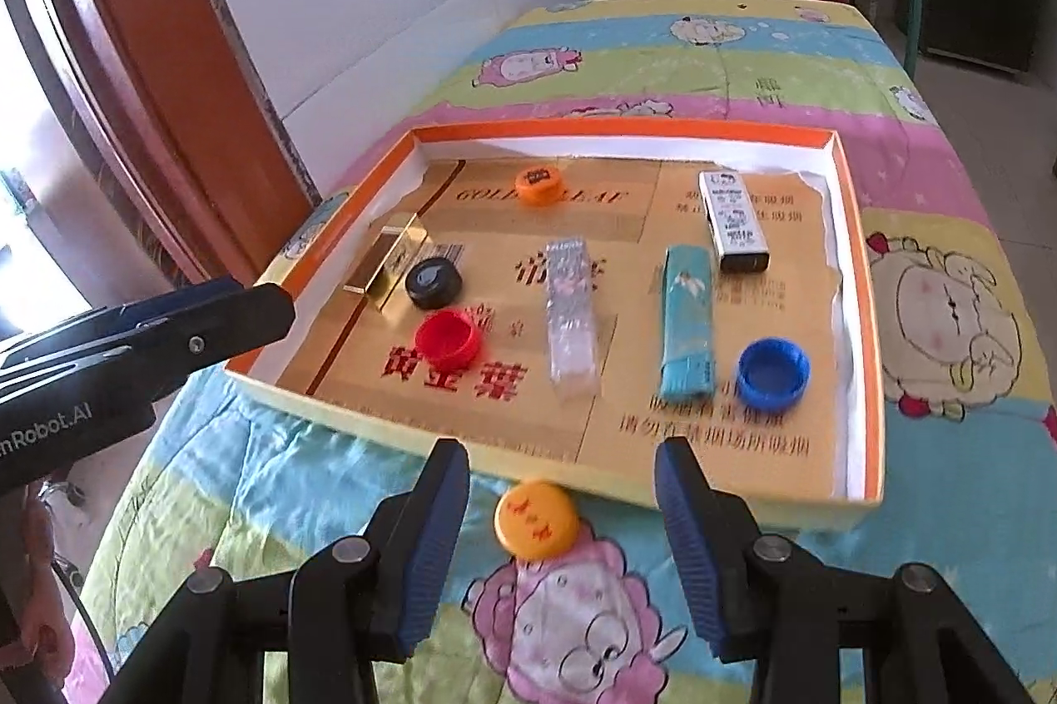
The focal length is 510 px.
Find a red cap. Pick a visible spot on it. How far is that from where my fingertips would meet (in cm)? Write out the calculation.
Where the fingertips would meet: at (571, 459), depth ~ 12.9 cm
Red cap: at (448, 339), depth ~ 24.9 cm
Ahead = object depth - fingertip depth = 24.9 - 12.9 = 12.0 cm
Right of the fingertips ~ -6.0 cm
Down from the fingertips ~ -2.6 cm
Straight-line distance = sqrt(ahead**2 + right**2 + down**2) = sqrt(12.0**2 + (-6.0)**2 + (-2.6)**2) = 13.7 cm
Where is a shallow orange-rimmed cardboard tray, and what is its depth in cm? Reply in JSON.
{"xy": [809, 467], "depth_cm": 17.8}
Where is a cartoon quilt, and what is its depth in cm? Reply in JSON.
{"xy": [563, 685], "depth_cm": 14.3}
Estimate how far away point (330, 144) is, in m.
0.399
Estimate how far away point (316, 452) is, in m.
0.222
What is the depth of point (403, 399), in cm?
23.6
